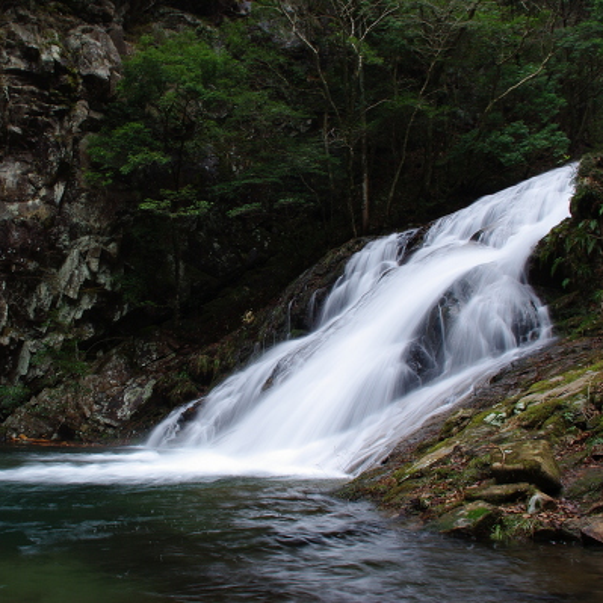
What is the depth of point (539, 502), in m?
3.67
